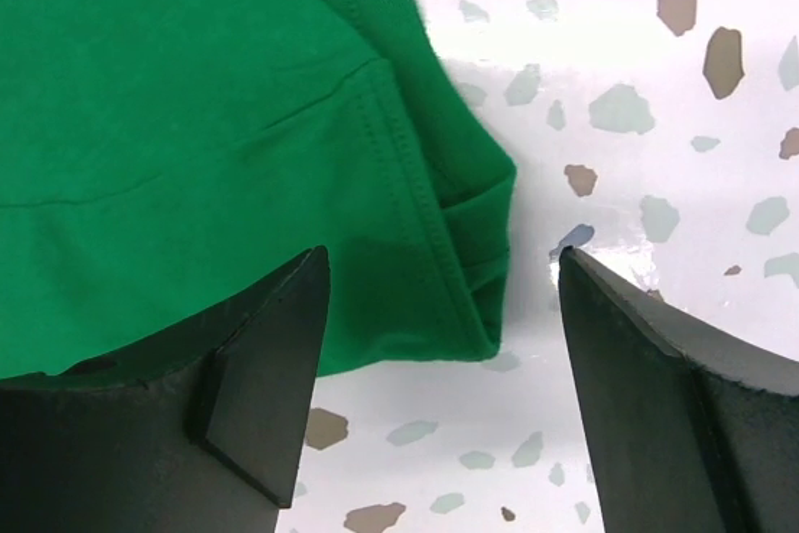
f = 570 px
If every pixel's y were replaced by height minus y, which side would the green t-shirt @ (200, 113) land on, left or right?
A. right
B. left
B
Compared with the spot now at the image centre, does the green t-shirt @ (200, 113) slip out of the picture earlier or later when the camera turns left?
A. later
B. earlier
A
